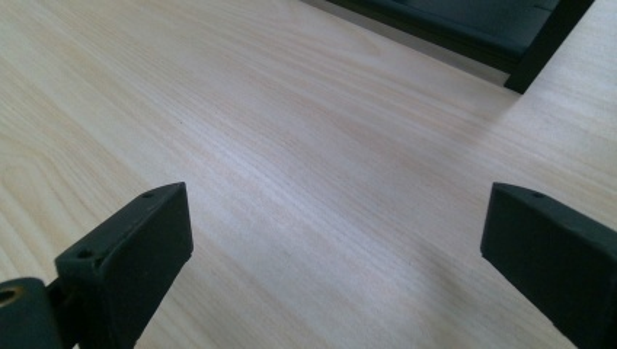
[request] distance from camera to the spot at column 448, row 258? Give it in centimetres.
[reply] 11.6
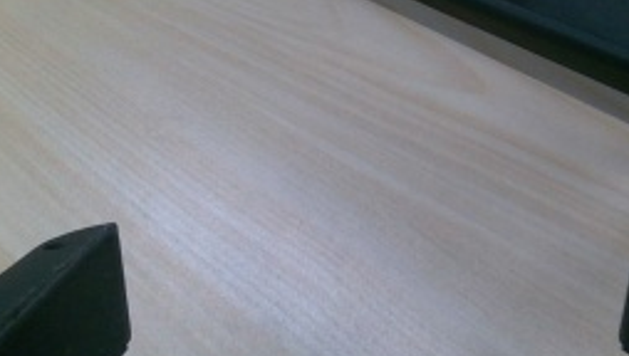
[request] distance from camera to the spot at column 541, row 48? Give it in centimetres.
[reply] 17.8
